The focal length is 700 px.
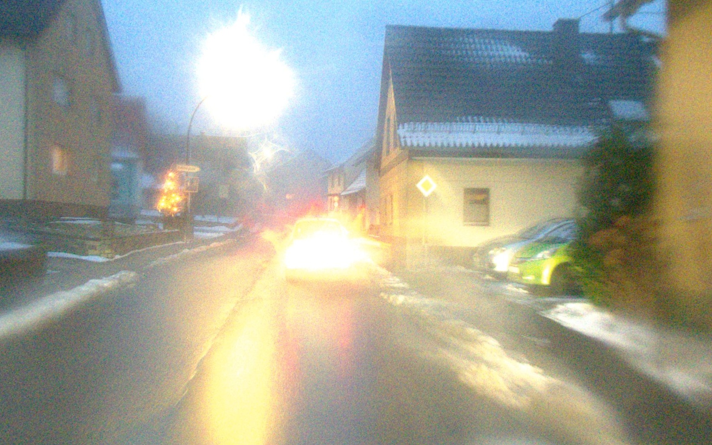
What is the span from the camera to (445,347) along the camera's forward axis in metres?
8.00

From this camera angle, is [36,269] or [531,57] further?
[531,57]

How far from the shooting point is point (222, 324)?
32.1 feet

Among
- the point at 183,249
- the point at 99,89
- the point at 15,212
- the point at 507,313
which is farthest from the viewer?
the point at 99,89

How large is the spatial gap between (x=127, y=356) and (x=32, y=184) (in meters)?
20.1

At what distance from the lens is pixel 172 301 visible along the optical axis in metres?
12.1

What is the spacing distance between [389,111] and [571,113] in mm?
6432

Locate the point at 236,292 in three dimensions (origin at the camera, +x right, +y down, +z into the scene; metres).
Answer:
(-2.35, 1.32, 13.72)

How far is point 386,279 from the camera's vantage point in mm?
15673

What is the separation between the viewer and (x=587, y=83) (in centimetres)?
2092

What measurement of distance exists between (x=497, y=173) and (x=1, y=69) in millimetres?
18108

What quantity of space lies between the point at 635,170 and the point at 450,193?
29.2 ft

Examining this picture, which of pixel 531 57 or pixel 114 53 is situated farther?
pixel 114 53

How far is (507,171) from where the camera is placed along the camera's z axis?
1926 cm

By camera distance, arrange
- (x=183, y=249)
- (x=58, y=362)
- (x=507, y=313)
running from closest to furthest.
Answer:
(x=58, y=362), (x=507, y=313), (x=183, y=249)

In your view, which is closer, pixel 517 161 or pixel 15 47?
pixel 517 161

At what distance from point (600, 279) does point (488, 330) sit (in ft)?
8.07

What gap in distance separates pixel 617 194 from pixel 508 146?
8.93m

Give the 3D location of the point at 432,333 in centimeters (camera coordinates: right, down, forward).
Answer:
(99, 137, 909)

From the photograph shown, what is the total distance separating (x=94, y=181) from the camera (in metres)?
32.1

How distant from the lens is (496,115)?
19.6 m

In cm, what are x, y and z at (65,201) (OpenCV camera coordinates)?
(-1182, -83, 2818)

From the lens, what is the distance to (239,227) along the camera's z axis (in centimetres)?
5657
